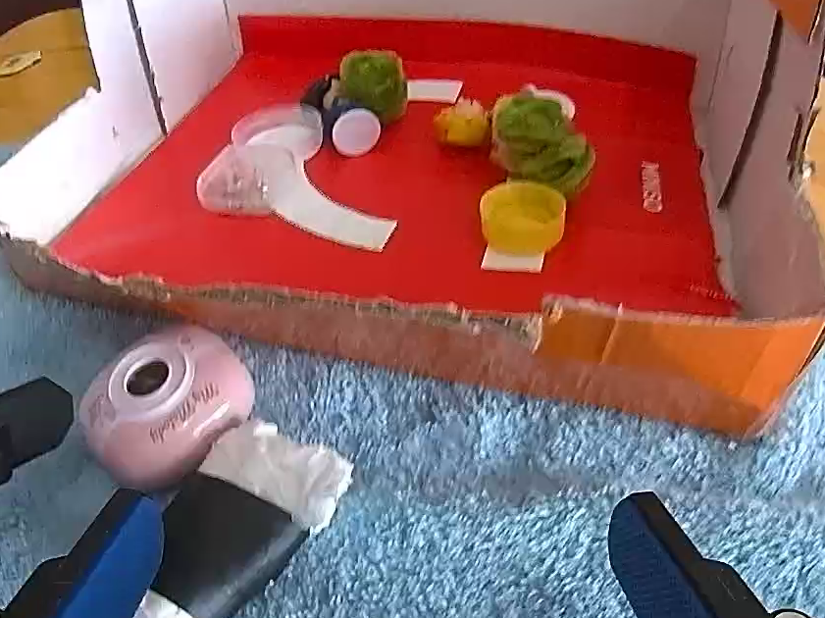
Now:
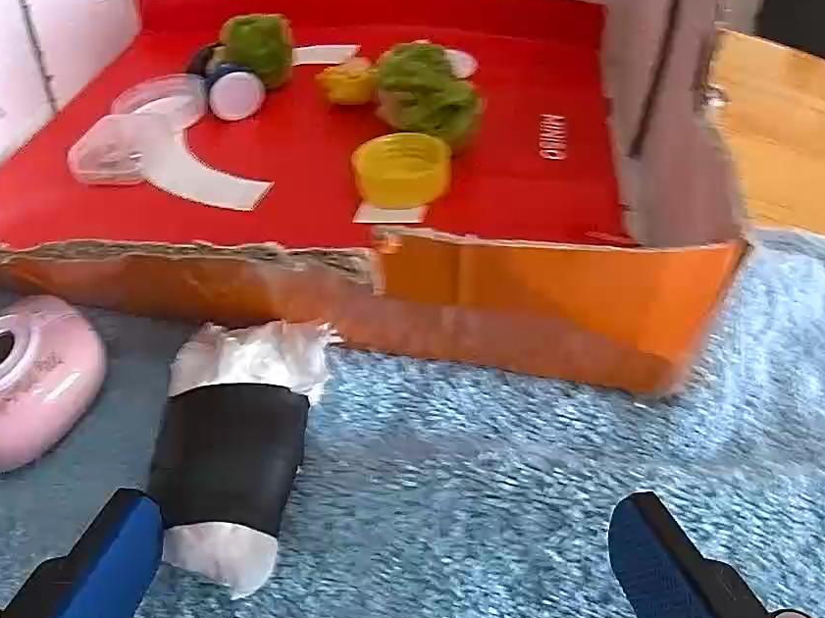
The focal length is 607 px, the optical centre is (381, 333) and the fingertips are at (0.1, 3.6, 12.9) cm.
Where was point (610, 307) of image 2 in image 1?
[720, 367]
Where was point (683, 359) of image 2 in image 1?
[772, 408]
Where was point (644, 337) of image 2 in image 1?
[743, 391]
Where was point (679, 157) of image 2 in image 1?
[773, 222]
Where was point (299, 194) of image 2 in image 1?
[423, 235]
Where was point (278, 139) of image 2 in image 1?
[396, 177]
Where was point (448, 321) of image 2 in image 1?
[582, 373]
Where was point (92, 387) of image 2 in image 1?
[241, 417]
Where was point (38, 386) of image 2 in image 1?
[194, 415]
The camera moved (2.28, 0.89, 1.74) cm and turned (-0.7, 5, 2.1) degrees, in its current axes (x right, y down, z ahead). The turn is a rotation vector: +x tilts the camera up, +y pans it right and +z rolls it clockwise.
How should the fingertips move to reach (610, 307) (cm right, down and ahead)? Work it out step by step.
Match in image 1: (720, 367)
Lens distortion: too large to triangulate
Depth ≈ 11.4 cm
Right of the camera ≈ 4.5 cm
Down from the camera ≈ -0.5 cm
Offset = (right, down, depth) - fingertips = (4.5, -0.5, 11.4) - (0.1, 3.6, 12.9) = (4.4, -4.1, -1.5) cm
Between the fingers? no
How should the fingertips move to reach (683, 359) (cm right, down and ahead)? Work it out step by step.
Match in image 1: (772, 408)
Lens distortion: too large to triangulate
Depth ≈ 12.9 cm
Right of the camera ≈ 7.0 cm
Down from the camera ≈ 0.6 cm
Offset = (right, down, depth) - fingertips = (7.0, 0.6, 12.9) - (0.1, 3.6, 12.9) = (6.9, -3.0, 0.0) cm
Between the fingers? no
